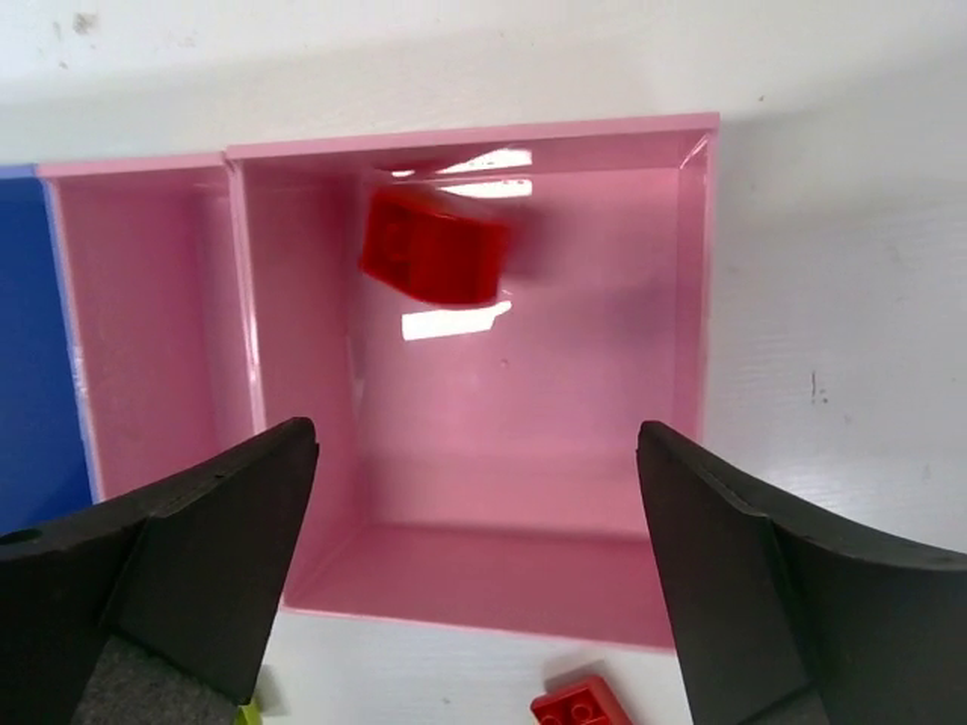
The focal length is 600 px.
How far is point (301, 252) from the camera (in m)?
0.23
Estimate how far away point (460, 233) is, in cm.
21.6
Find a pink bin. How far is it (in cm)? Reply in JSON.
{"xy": [475, 502], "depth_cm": 27.2}
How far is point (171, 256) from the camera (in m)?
0.26
